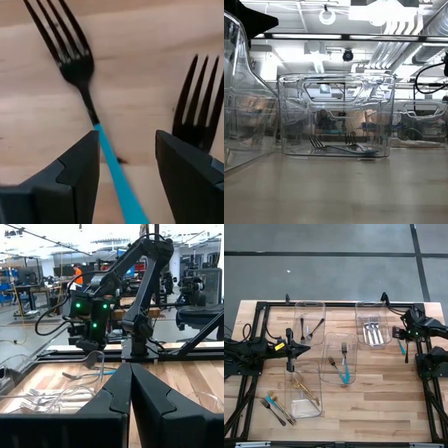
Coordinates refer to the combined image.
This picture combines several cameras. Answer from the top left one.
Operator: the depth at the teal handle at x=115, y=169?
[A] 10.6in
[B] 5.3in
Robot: B
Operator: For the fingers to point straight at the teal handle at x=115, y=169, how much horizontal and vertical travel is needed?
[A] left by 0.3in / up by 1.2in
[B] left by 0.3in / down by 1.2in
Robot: B
